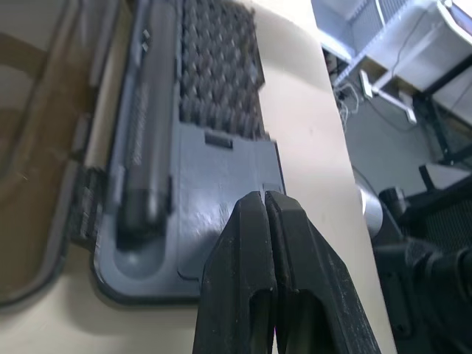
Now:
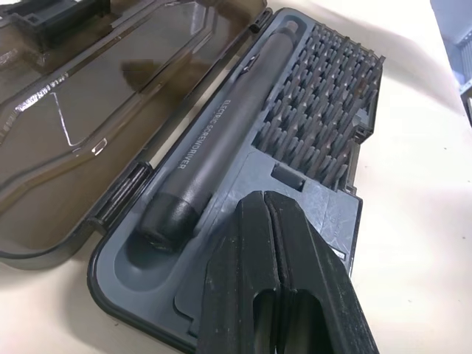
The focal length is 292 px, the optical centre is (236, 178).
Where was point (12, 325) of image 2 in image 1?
out of view
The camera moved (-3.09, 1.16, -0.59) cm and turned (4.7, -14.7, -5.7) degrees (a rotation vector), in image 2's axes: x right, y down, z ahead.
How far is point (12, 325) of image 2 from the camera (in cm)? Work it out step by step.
In image 1: out of view, so can't triangulate
Depth ≈ 8.1 cm
